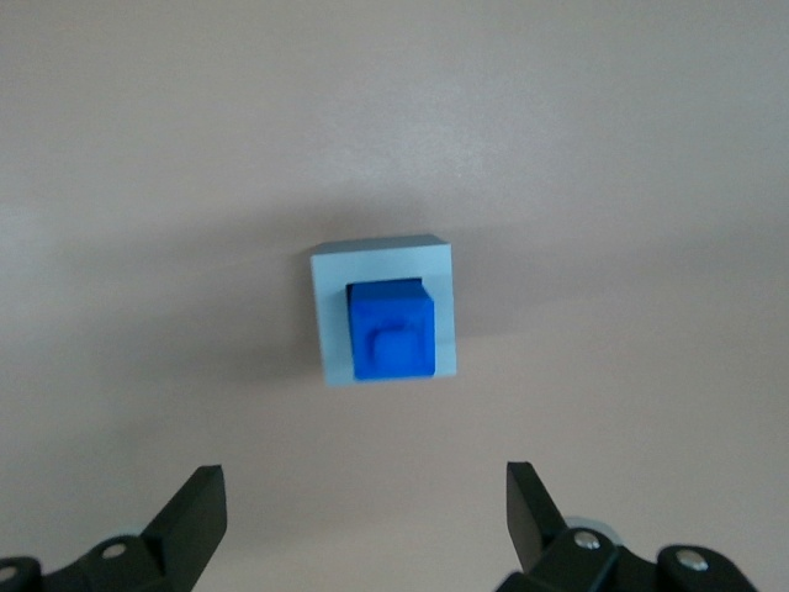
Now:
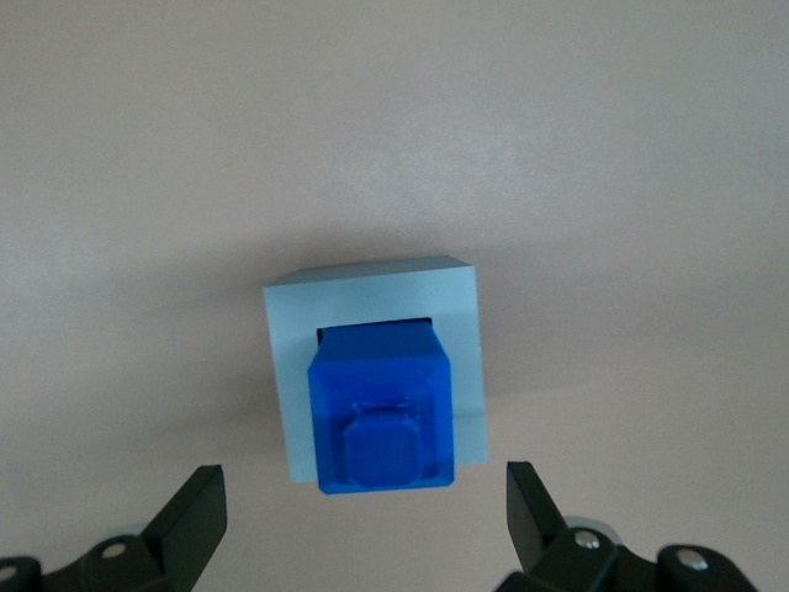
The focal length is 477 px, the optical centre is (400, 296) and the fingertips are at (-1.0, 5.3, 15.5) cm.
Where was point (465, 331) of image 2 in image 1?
[443, 287]
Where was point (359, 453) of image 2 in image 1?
[383, 352]
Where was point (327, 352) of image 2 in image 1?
[359, 296]
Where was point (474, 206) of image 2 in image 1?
[452, 199]
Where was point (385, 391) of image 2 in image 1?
[396, 318]
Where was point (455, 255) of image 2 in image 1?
[437, 235]
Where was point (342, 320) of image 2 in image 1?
[363, 278]
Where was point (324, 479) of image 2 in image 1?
[360, 369]
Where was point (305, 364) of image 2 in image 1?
[340, 305]
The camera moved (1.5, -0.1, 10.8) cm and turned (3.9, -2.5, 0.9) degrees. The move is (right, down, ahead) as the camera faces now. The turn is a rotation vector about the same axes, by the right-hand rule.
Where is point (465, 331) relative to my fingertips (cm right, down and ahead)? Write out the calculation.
In image 1: (443, 287)
Lens distortion: small, but there's too little parallax to triangulate reliably
Depth ≈ 21.5 cm
Right of the camera = (x − centre x) × depth / focal length = (465 − 400) × 21.5 / 477 = 2.9 cm
Down from the camera = (y − centre y) × depth / focal length = (331 − 296) × 21.5 / 477 = 1.6 cm
Offset = (right, down, depth) − fingertips = (2.9, 1.6, 21.5) − (-1.0, 5.3, 15.5) = (3.9, -3.7, 6.0) cm
Would the fingertips close on that exact spot? no
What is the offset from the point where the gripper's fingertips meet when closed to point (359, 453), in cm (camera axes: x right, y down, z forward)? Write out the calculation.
In image 1: (383, 352)
Lens distortion: small
Without the rotation = (383, 352) rotated by (-3.9, 2.5, -0.9) degrees = (405, 385)
Shift in y = 385 − 453 = -68 px
Pixels from centre = 385 − 296 = 89 px
Depth = (focal length × move down − pixels from centre × move ahead) / shift = (477 × (-0.1) − 89 × 10.8) / (-68) = (-47.7 − 961.2) / (-68) = -1008.9 / (-68) = 14.8 cm
Right of the camera = (x − centre x) × depth / focal length = (359 − 400) × 14.8 / 477 = -1.3 cm
Down from the camera = (y − centre y) × depth / focal length = (453 − 296) × 14.8 / 477 = 4.9 cm
Offset = (right, down, depth) − fingertips = (-1.3, 4.9, 14.8) − (-1.0, 5.3, 15.5) = (-0.3, -0.4, -0.7) cm
Would the fingertips close on that exact spot? yes
